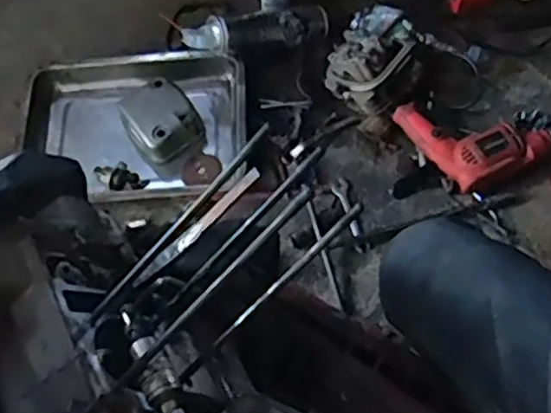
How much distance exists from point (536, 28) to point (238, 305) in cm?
89.6

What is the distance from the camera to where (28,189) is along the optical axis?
0.476 meters

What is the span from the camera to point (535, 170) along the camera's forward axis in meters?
1.035

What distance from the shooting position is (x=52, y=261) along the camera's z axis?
0.475m

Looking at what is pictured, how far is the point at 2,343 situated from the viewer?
0.451 meters

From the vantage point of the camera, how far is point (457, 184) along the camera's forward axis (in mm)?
1013

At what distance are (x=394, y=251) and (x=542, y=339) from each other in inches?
5.90

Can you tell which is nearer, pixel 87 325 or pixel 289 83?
pixel 87 325

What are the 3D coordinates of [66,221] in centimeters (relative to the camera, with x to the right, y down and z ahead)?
(-14.9, 1.0, 51.3)

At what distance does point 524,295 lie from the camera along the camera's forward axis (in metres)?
0.584

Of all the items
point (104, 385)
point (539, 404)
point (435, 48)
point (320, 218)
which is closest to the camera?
point (104, 385)

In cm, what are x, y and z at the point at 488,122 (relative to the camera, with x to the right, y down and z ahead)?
(35.1, -13.9, 109.5)

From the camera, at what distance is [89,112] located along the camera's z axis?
3.844 feet

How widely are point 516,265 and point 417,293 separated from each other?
10.2cm

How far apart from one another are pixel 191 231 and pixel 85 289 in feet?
0.266

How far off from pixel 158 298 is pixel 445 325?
0.808 feet

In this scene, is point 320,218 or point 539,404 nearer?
point 539,404

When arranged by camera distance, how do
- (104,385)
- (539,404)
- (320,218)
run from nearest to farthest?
(104,385), (539,404), (320,218)

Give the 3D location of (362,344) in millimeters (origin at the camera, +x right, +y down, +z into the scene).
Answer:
(84, 131, 656)

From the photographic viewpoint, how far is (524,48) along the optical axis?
3.749 feet

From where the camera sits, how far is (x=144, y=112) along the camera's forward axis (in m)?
1.075

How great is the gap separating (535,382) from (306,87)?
687 mm
